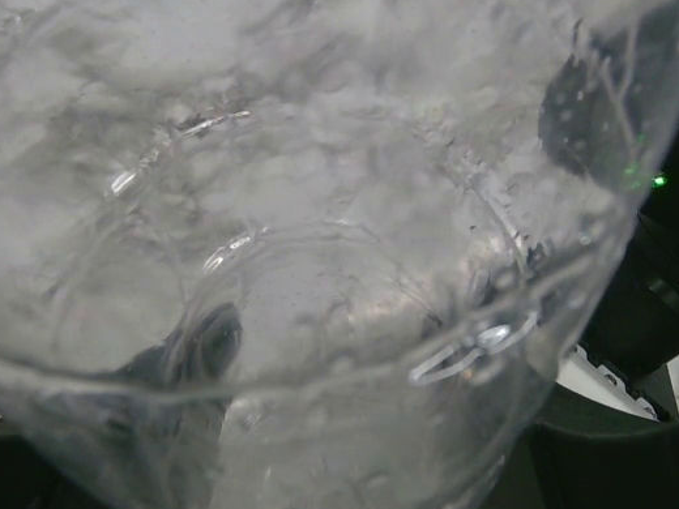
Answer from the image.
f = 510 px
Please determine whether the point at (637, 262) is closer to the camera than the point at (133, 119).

Yes

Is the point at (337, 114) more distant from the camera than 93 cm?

No

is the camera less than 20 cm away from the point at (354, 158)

No

